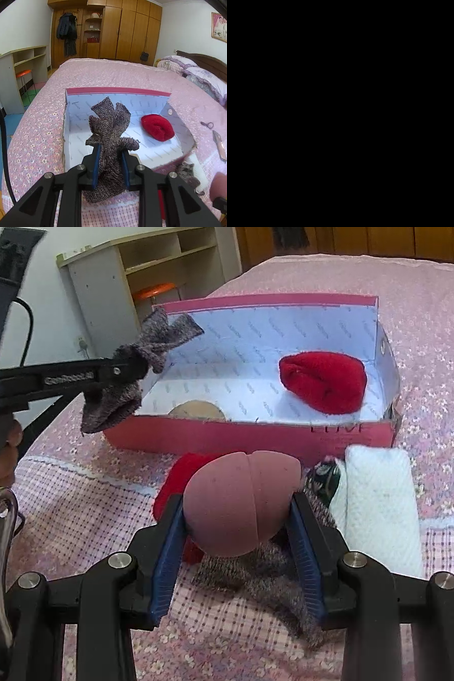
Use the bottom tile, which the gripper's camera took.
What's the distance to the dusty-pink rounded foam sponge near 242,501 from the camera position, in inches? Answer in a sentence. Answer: The dusty-pink rounded foam sponge near 242,501 appears at a camera distance of 4.1 in.
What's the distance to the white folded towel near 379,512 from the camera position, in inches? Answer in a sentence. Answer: The white folded towel near 379,512 appears at a camera distance of 6.8 in.
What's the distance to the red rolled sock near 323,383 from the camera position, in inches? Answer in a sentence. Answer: The red rolled sock near 323,383 appears at a camera distance of 10.9 in.
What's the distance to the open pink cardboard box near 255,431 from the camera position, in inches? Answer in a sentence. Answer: The open pink cardboard box near 255,431 appears at a camera distance of 9.1 in.
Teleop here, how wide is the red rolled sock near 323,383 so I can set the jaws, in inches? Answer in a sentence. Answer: The red rolled sock near 323,383 measures 3.1 in across.
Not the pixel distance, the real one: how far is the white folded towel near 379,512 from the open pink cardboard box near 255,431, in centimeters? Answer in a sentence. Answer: The vector from the white folded towel near 379,512 to the open pink cardboard box near 255,431 has a length of 10.6 cm.
